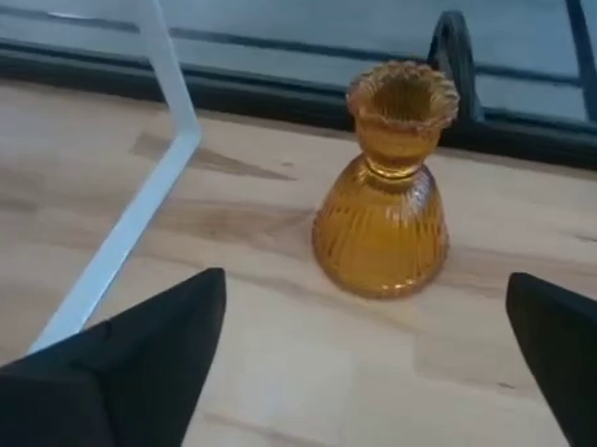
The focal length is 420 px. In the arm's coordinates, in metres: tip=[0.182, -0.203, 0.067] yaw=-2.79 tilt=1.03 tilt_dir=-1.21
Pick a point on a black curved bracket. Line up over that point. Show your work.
Black curved bracket: at (448, 58)
Spot straight below the gripper: (359, 385)
Gap right in the image ≈ 0.059 m
Gap up in the image ≈ 0.180 m
Image right, in the arm's axes = (cos(yaw), sin(yaw)) = (cos(-2.79), sin(-2.79)) = (-0.939, -0.344)
Image up, in the arm's axes = (-sin(yaw), cos(yaw)) = (0.344, -0.939)
Move = gap right · image right + gap up · image up = 0.059 · (-0.939, -0.344) + 0.180 · (0.344, -0.939) = (0.007, -0.189) m
New position = tip + move = (0.182, -0.203) + (0.007, -0.189) = (0.189, -0.392) m
Length of the move = √(0.007² + (-0.189)²) = 0.189 m
Already lined up (within 0.02 m)? 0.189 ≥ 0.02, so no
